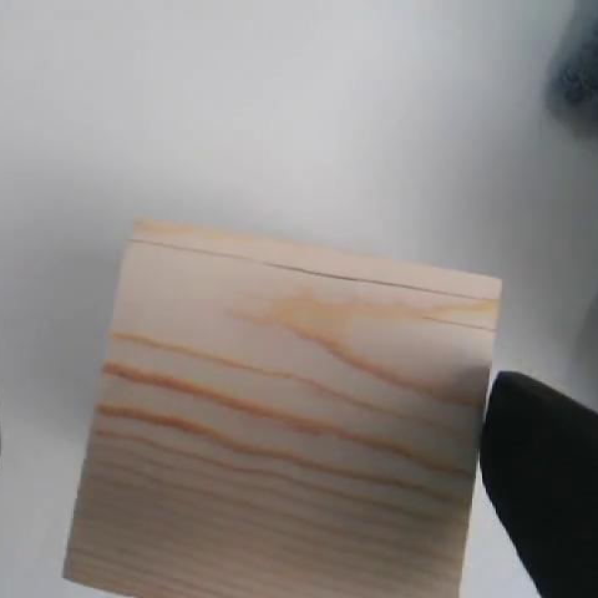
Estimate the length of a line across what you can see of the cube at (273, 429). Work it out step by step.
Real size ≈ 7.0 cm
Edges: (98, 401), (477, 462)
Apparent size = √((477 - 98)² + (462 - 401)²) = 384 px
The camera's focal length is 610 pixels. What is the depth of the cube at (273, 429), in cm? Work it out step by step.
Depth = focal length × real size / apparent size = 610 × 7.0 / 384 = 11.1 cm
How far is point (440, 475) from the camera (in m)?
0.109
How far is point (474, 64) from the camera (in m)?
0.202
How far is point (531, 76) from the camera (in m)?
0.200
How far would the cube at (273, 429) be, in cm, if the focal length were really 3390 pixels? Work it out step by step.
Depth = focal length × real size / apparent size = 3390 × 7.0 / 384 = 61.8 cm
